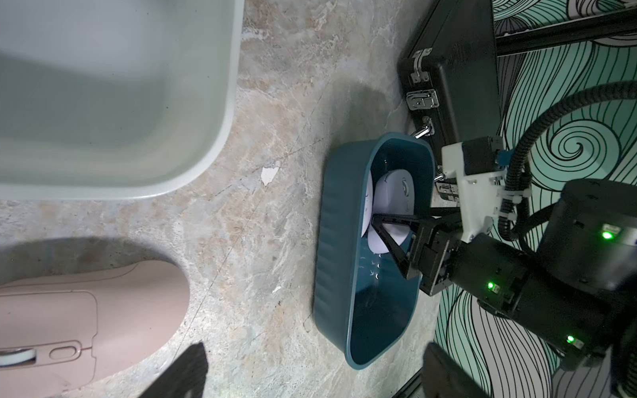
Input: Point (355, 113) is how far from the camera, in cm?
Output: 32.2 centimetres
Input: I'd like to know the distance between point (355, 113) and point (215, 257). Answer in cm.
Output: 21.8 centimetres
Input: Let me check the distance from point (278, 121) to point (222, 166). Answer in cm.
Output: 6.6 centimetres
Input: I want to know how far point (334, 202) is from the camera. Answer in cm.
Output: 28.0 centimetres
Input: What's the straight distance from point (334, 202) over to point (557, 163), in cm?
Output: 58.0 centimetres
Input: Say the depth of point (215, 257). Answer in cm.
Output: 22.0 centimetres
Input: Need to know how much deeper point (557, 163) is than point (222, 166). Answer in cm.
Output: 36.4 centimetres
